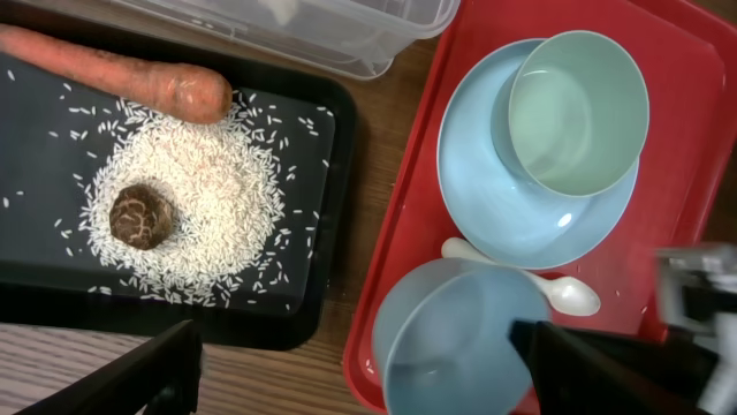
1. Quick sanity check: the surface at 700,300 more than 30 centimeters out from the camera? True or false?
false
2. Please report the distance between the lens and the surface at 533,128. Answer in cm. Answer in a sentence.
The surface at 533,128 has a depth from the camera of 31.4 centimeters.
3. Give the depth of the surface at 369,259 relative to the camera. Answer in cm. Answer in a sentence.
Looking through the camera, the surface at 369,259 is about 30.4 centimeters away.
4. What's the range from the camera to the surface at 339,102, in cm? Answer in a sentence.
The surface at 339,102 sits 27.0 centimeters from the camera.
5. Looking at this photo, what's the depth of the surface at 349,346, in cm? Answer in a sentence.
The surface at 349,346 sits 29.4 centimeters from the camera.
6. Which of the surface at 712,249 and the surface at 387,221 is at the front, depth-wise? Answer in a sentence.
Between the surface at 712,249 and the surface at 387,221, the one closer to the camera is the surface at 712,249.
